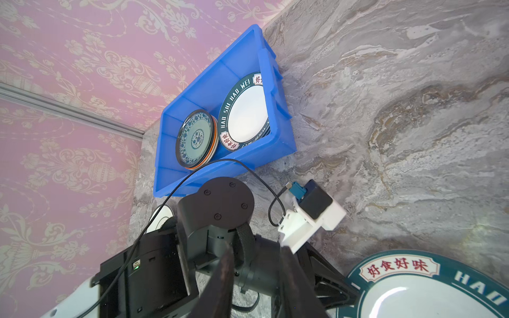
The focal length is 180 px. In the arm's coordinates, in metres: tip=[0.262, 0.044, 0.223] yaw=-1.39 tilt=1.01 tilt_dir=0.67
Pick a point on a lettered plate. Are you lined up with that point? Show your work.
Lettered plate: pixel (417, 284)
Going straight down, the gripper lands at: (253, 257)
Offset right in the picture ≈ 0.068 m
Offset up in the picture ≈ -0.041 m
Picture right, in the arm's axes = (cos(yaw), sin(yaw)) = (cos(-1.39), sin(-1.39)) = (0.180, -0.984)
Picture up, in the arm's axes = (-sin(yaw), cos(yaw)) = (0.984, 0.180)
Move = offset right · picture right + offset up · picture up = 0.068 · (0.180, -0.984) + (-0.041) · (0.984, 0.180) = (-0.028, -0.074) m
New position = tip + move = (0.262, 0.044) + (-0.028, -0.074) = (0.234, -0.030) m
Length of the move = √((-0.028)² + (-0.074)²) = 0.079 m
Lined up (within 0.02 m)? 0.079 ≥ 0.02, so no
